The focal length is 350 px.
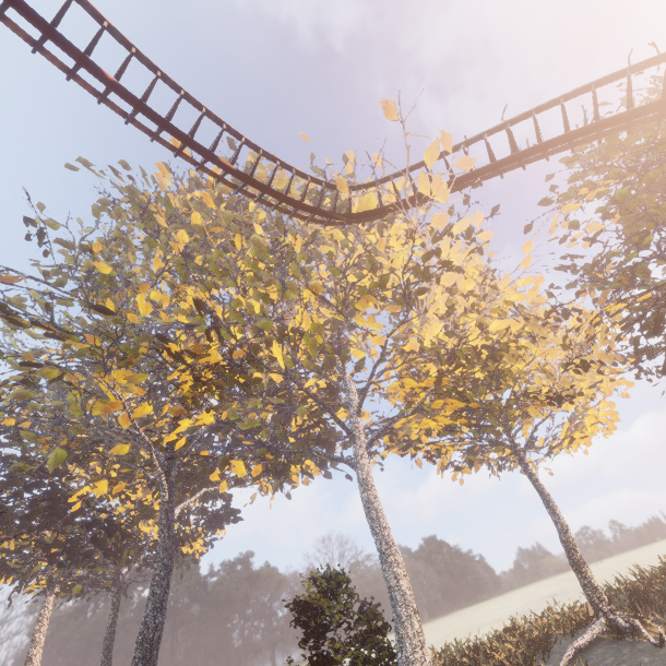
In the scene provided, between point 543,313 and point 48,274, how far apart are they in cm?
2629

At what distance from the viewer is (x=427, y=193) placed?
53.0ft

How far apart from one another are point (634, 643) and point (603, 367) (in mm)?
11748

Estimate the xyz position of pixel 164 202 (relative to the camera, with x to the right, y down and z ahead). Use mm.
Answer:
(-13626, -10564, 28101)

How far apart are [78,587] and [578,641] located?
34.4m

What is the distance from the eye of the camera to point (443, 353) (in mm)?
20139

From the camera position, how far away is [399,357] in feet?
90.5

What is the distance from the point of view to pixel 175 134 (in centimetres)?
1291

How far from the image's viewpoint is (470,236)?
19.0 meters

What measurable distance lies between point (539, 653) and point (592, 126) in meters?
23.5

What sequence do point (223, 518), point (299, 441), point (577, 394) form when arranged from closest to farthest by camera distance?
1. point (577, 394)
2. point (299, 441)
3. point (223, 518)

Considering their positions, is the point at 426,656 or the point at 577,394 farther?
the point at 577,394

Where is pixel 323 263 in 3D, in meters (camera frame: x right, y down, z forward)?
(-0.69, -5.26, 26.38)

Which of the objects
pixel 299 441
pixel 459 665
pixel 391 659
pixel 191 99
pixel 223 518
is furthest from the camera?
pixel 223 518

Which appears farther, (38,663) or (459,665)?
(38,663)

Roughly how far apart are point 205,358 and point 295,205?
8937mm

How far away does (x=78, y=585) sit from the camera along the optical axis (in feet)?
92.1

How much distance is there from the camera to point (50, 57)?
1112 cm

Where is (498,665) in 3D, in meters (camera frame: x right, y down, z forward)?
(7.75, 15.56, 16.51)

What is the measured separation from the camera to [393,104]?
14.2 m

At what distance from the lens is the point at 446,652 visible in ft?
65.7

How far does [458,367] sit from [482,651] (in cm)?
1471
